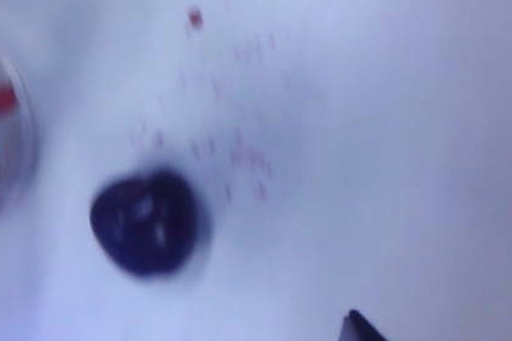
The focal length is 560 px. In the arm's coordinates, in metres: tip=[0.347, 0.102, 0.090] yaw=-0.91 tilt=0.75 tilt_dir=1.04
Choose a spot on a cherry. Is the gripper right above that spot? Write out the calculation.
Cherry: at (147, 221)
Spot straight below the gripper: (238, 259)
Offset right in the picture ≈ -0.019 m
Offset up in the picture ≈ 0.012 m
Picture right, in the arm's axes = (cos(yaw), sin(yaw)) = (cos(-0.91), sin(-0.91)) = (0.614, -0.790)
Picture up, in the arm's axes = (-sin(yaw), cos(yaw)) = (0.790, 0.614)
Move = offset right × picture right + offset up × picture up = -0.019 × (0.614, -0.790) + 0.012 × (0.790, 0.614) = (-0.002, 0.022) m
New position = tip + move = (0.347, 0.102) + (-0.002, 0.022) = (0.345, 0.124) m
Length of the move = √((-0.002)² + 0.022²) = 0.022 m
Lined up (within 0.02 m)? 0.022 ≥ 0.02, so no
